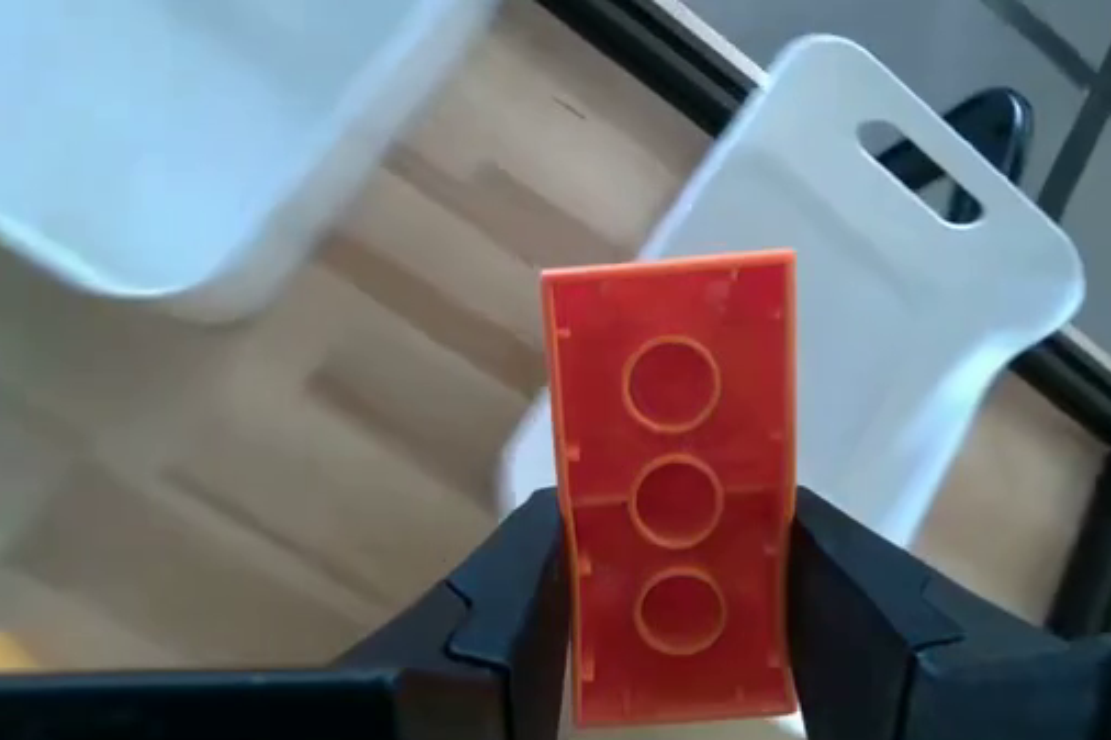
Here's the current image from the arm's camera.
**What is the true length of the orange-red block, not its size in pixels (mm)? Answer in JSON.**
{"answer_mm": 61}

**Am I right that the orange-red block is wider than 17 mm? Answer in JSON.**
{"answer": true}

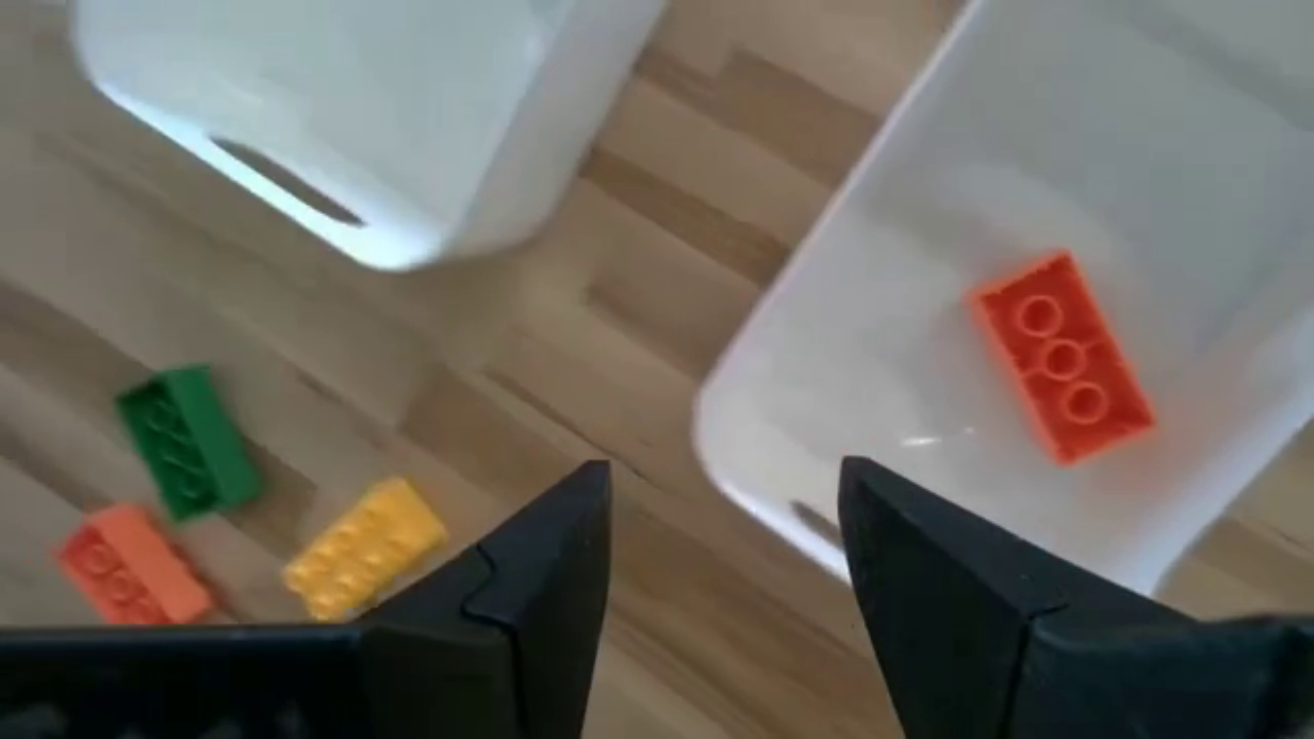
**What is the true length of the red-orange block at pixel (1037, 310), not its size in pixels (mm)? Answer in JSON.**
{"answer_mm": 64}

